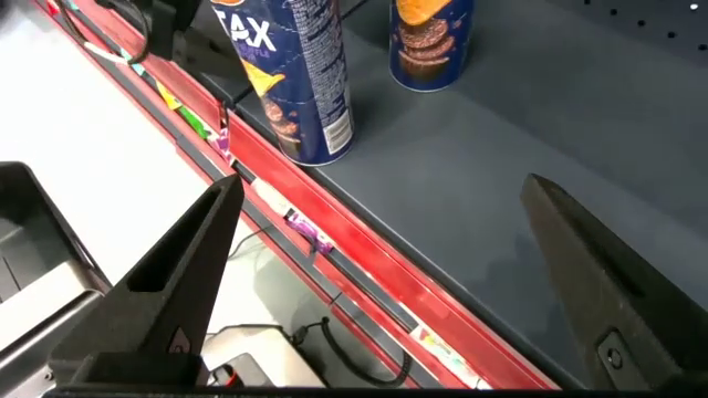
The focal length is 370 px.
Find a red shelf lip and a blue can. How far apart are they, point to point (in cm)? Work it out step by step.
Red shelf lip: at (502, 366), depth ≈ 22.9 cm
Blue can: at (431, 22), depth ≈ 25.4 cm
Offset across the image ≈ 23.2 cm
Depth offset = 25.4 − 22.9 = 2.5 cm
Straight-line distance = √(offset across the image² + depth offset²) = √(23.2² + 2.5²) = 23.3 cm
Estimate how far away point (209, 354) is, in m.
0.927
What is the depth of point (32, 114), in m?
1.559
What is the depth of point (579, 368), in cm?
21.6
